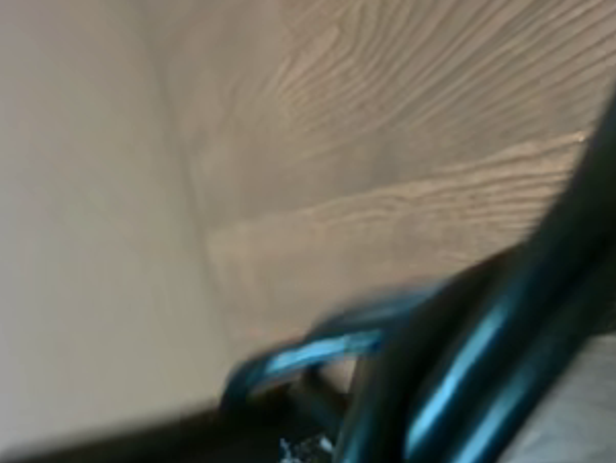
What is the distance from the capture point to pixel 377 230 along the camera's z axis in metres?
0.489

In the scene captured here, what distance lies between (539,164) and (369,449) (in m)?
0.288

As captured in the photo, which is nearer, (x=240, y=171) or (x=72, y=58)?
(x=240, y=171)

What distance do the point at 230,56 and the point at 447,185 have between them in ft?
1.165

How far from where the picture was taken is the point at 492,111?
349mm

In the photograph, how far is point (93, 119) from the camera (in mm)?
880

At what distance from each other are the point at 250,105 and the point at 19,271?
37.2 centimetres

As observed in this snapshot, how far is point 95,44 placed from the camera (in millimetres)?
886

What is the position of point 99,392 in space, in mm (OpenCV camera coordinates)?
(-251, 197, 854)

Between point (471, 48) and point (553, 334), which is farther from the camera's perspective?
point (471, 48)

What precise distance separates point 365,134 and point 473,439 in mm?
423

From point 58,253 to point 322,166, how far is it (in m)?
0.442

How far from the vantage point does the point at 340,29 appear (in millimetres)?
474

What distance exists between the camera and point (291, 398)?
151mm

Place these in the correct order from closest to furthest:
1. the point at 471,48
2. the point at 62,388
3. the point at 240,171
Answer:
the point at 471,48, the point at 240,171, the point at 62,388

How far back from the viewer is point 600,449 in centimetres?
33.0

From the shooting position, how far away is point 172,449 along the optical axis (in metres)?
0.150

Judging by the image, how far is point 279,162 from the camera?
0.629 m

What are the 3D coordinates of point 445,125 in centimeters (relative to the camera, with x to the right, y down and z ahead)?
(8.2, -6.3, 39.0)

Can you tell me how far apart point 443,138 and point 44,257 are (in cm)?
60.5

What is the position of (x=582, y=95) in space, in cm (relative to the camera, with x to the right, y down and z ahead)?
(12.6, -6.3, 29.2)

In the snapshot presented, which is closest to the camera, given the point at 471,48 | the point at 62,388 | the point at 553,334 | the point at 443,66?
the point at 553,334

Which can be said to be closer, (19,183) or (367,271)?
(367,271)
